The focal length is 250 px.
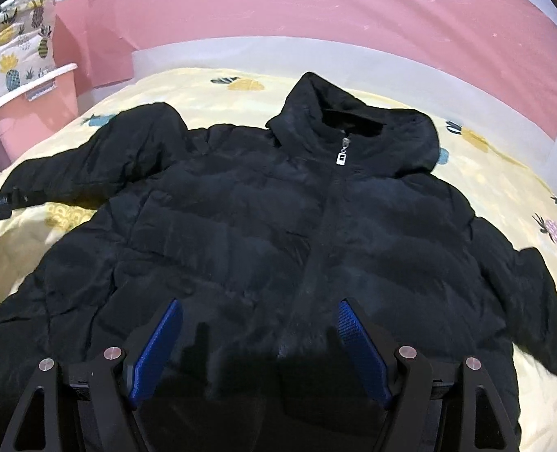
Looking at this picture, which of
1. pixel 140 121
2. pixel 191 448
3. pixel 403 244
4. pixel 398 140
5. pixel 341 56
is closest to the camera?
pixel 191 448

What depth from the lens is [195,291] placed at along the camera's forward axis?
171 millimetres

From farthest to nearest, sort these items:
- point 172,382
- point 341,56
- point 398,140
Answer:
point 341,56, point 398,140, point 172,382

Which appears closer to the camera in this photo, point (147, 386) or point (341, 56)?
point (147, 386)

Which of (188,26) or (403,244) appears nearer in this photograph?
(403,244)

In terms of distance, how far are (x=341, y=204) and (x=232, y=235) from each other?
4.97 inches

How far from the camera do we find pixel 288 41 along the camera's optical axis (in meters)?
0.631

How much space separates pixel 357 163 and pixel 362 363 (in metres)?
0.292

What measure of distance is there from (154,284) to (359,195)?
9.29 inches

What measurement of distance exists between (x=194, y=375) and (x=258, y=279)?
87 millimetres

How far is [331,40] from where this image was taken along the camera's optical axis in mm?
589

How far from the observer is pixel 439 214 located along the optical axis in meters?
0.270

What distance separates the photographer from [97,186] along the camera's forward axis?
0.805 feet

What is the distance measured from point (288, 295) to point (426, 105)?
75.1 cm

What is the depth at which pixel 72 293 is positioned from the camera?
0.507 feet

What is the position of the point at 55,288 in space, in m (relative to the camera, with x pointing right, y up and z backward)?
(-0.195, -0.053, -0.153)

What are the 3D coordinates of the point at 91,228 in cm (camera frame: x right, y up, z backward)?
(-18.8, 0.0, -20.5)

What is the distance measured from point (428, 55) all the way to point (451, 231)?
604mm

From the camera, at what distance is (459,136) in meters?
0.566

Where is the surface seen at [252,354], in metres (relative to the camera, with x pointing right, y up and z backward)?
(-0.015, -0.078, -0.140)

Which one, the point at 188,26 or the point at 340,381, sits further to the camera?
the point at 188,26

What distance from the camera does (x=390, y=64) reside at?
0.576 metres

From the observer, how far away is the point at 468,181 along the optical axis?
423mm
